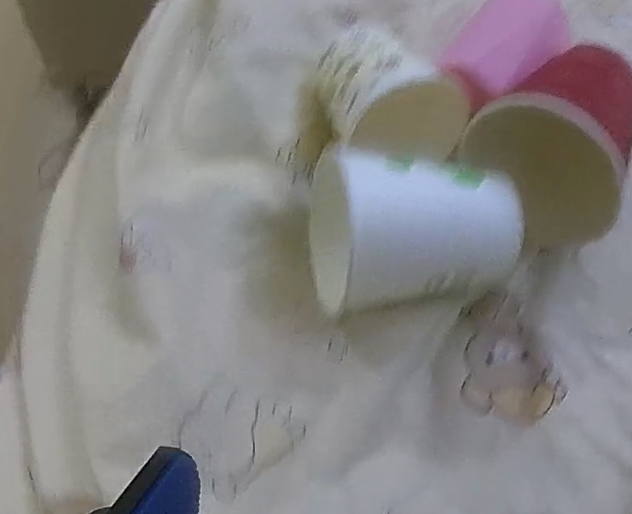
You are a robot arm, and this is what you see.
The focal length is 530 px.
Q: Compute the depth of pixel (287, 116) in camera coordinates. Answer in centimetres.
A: From where the picture was taken, pixel (287, 116) is about 28 centimetres away.
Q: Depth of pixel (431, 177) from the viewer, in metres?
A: The camera is separated from pixel (431, 177) by 0.21 metres.
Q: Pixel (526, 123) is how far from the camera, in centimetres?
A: From where the picture was taken, pixel (526, 123) is about 22 centimetres away.
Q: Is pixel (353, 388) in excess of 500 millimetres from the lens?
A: No.
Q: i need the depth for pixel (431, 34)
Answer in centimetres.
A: Relative to the camera, pixel (431, 34) sits at a depth of 34 centimetres.
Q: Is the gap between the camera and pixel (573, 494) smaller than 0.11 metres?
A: No.
